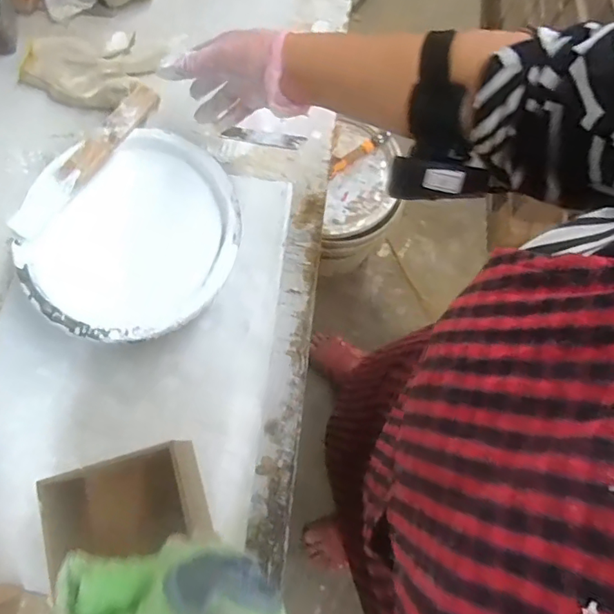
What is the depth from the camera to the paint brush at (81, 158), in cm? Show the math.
Edges: (148, 86), (13, 233)
Real size across the view ≈ 20.5 cm
Apparent size = sqrt((148 - 13)^2 + (233 - 86)^2) = 200 px
Focal length ≈ 510 px
Depth = focal length * real size / apparent size = 510 * 20.5 / 200 = 52.3 cm
